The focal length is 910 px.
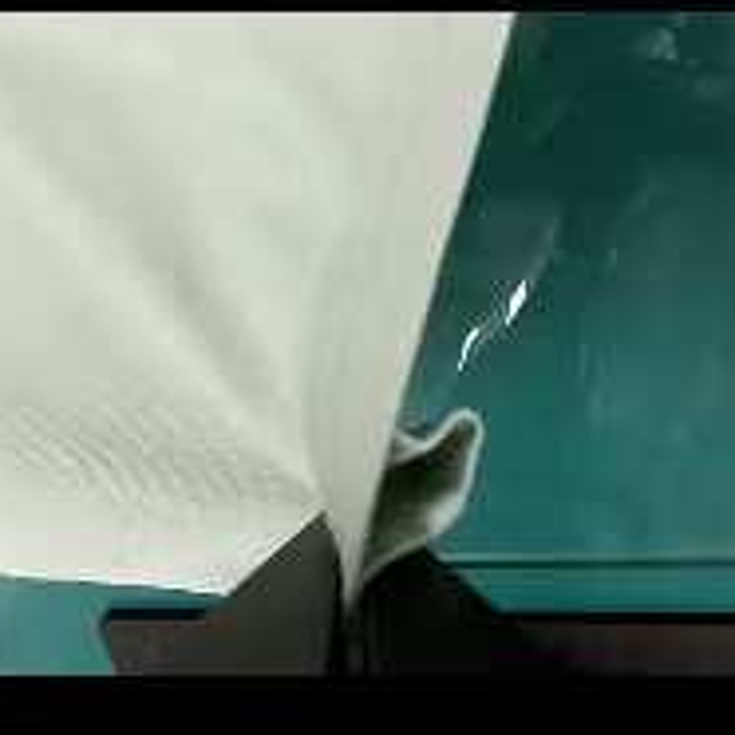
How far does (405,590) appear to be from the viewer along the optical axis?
125mm

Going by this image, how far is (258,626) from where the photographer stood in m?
0.113

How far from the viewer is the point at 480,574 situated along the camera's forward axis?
30.8 centimetres

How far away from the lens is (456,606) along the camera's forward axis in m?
0.121

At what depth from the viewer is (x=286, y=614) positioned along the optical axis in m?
0.116

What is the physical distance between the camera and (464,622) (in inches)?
4.55

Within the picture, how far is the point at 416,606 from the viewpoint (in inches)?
4.71

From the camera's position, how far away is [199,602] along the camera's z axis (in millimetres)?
336

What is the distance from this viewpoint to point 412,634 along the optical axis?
0.112 metres
